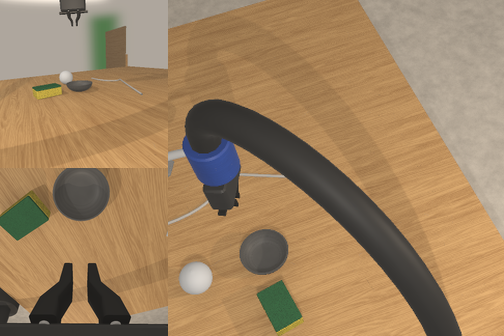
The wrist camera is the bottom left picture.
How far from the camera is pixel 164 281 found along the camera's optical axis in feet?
1.668

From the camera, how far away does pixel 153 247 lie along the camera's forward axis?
426mm

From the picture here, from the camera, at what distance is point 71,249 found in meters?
0.423

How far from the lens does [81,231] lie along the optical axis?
39.2 cm

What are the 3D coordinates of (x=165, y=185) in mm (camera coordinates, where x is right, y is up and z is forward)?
(158, 130, 333)

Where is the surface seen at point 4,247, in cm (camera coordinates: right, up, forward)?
(-19.6, 1.0, 41.4)

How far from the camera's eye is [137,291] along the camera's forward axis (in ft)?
1.750

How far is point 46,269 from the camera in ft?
1.520

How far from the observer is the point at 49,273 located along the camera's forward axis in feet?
1.557

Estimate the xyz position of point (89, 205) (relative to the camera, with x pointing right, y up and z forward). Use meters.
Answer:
(0.012, 0.095, 0.346)

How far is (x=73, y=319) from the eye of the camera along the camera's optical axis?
0.627 metres

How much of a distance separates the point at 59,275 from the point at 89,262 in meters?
0.098

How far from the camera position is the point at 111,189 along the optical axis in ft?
1.098

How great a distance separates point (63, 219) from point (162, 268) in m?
0.302

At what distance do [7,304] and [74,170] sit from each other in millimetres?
442
